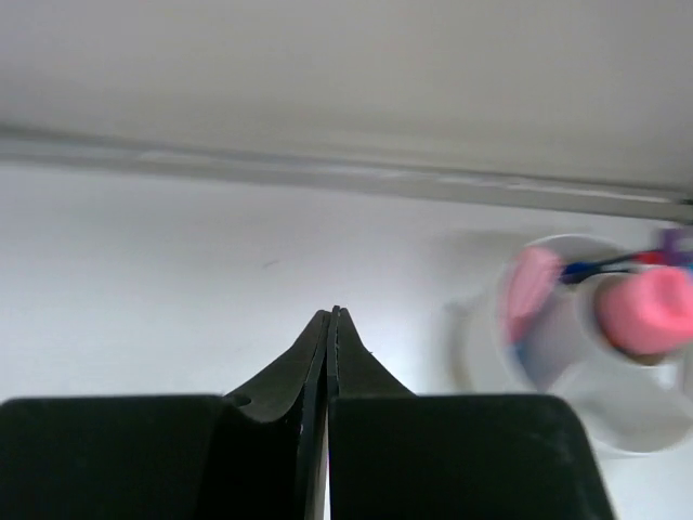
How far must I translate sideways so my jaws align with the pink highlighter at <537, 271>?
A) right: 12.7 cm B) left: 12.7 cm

A)

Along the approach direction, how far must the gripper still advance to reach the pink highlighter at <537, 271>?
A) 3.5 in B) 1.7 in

A)

